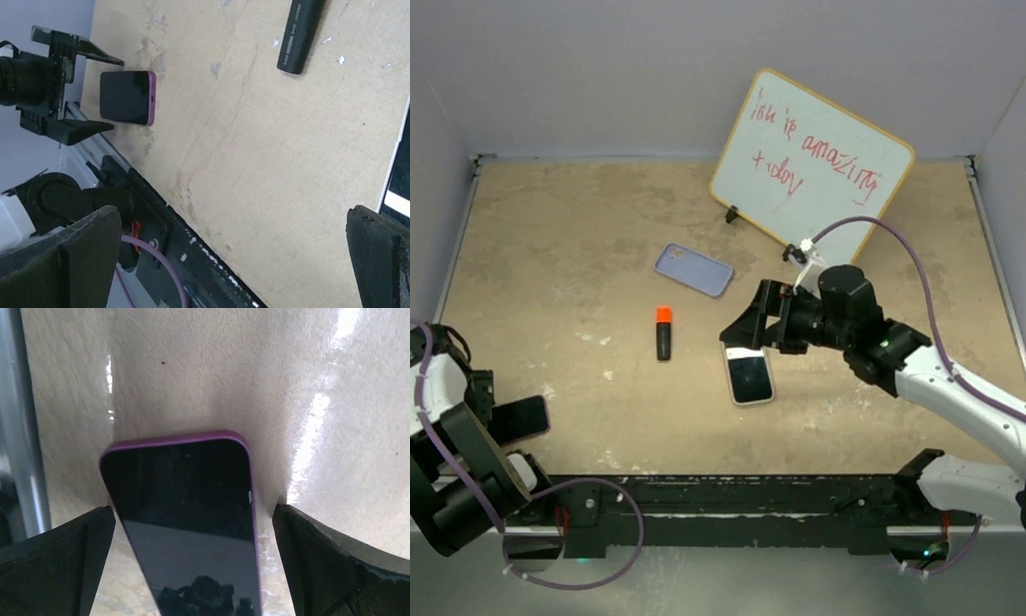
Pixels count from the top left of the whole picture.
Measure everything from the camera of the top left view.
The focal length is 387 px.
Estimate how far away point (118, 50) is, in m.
0.562
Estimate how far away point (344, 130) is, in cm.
29.6
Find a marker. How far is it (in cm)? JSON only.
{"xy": [303, 11], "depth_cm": 30.0}
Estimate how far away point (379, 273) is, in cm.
11.6
